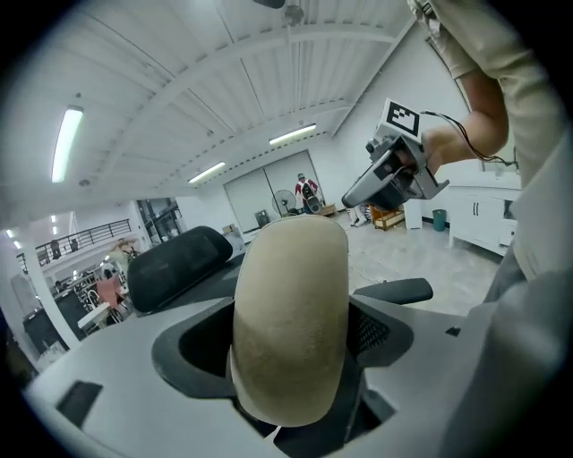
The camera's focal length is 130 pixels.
Q1. Which sits further from the lens, the spot at 192,202 or the spot at 409,208?
A1. The spot at 192,202.

Q2. I want to know how far the spot at 373,284 is from the spot at 372,145. (in m) A rough figure will do.
A2. 1.5 m.

Q3. I'd like to know which is nearer the camera: the spot at 372,145 or the spot at 362,235.
A3. The spot at 372,145.

Q4. Is the spot at 373,284 farther from the camera than the spot at 299,140, or is it the other way around?
A4. The spot at 299,140.

Q5. Please tell me the depth of the spot at 363,131 as seen from the camera. (in m) A rough figure will do.
A5. 2.6 m.

